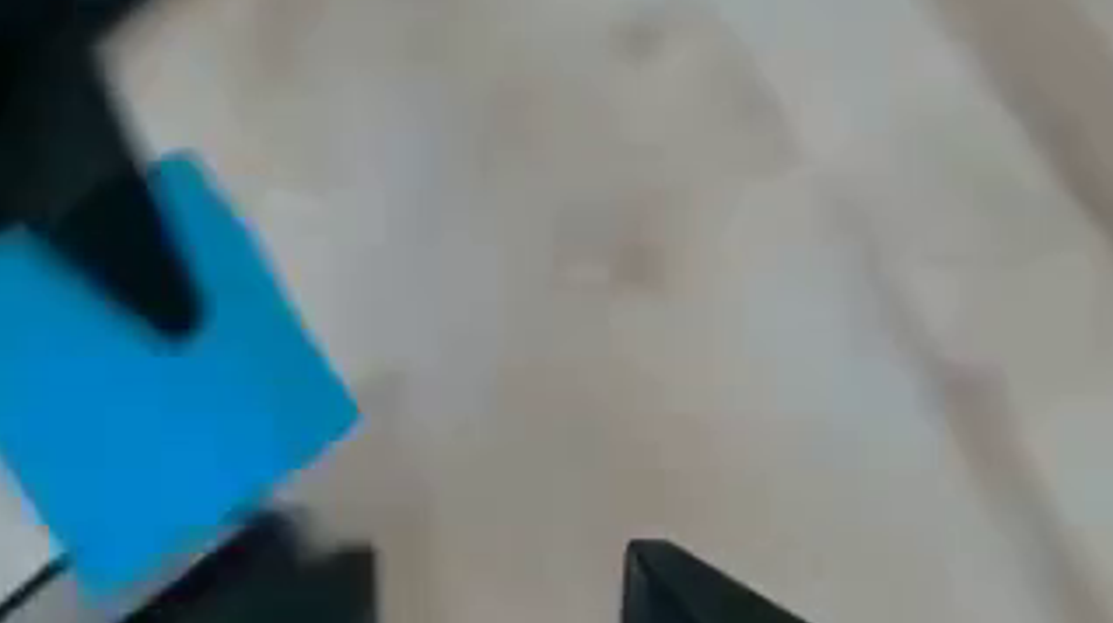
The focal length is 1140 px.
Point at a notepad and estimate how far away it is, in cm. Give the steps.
Position in the image: (148, 428)
Endpoints: (2, 454), (270, 276)
Apparent size = √((270 − 2)² + (454 − 276)²) = 322 px
Actual size ≈ 6.8 cm
Depth = focal length × actual size ÷ apparent size = 1140 × 6.8 ÷ 322 = 24.1 cm
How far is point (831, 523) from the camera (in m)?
0.269
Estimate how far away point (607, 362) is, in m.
0.323
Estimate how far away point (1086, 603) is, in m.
0.231
